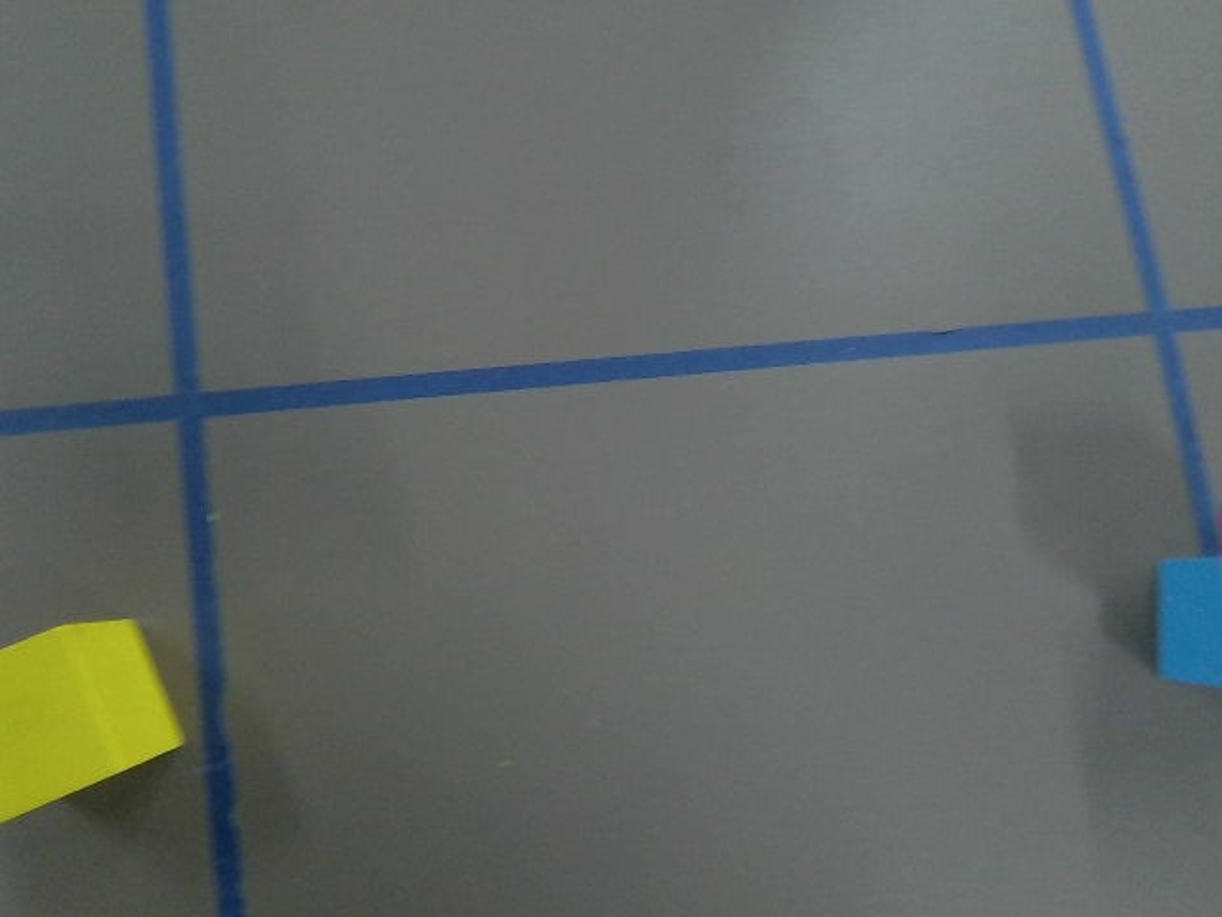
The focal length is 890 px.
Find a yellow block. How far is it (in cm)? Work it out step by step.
Pixel: (86, 715)
Edge pixels: (34, 637), (93, 782)
Span in the image = √((93 − 34)² + (782 − 637)²) = 157 px
Actual span ≈ 4.9 cm
Distance = focal length × actual span / span in the image = 890 × 4.9 / 157 = 27.8 cm
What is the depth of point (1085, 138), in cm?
36.8
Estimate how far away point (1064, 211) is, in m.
0.36
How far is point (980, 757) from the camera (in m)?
0.34
